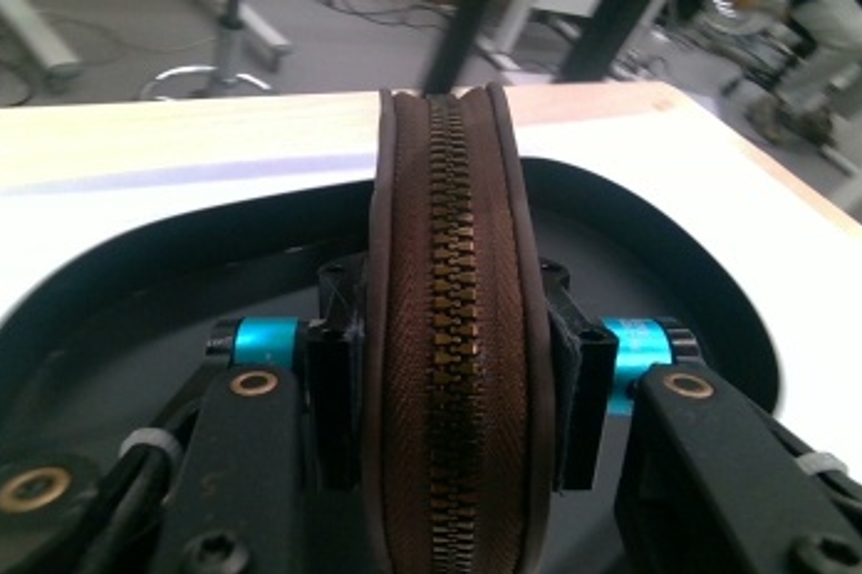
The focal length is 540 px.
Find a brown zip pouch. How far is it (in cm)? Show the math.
Position in the image: (459, 409)
Edge pixels: (367, 338), (548, 338)
Apparent size = 548 − 367 = 181 px
Real size ≈ 2.8 cm
Depth = focal length × real size ÷ apparent size = 540 × 2.8 ÷ 181 = 8.4 cm
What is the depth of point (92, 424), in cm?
14.5
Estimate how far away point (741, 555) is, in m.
0.048
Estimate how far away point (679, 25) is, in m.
3.464
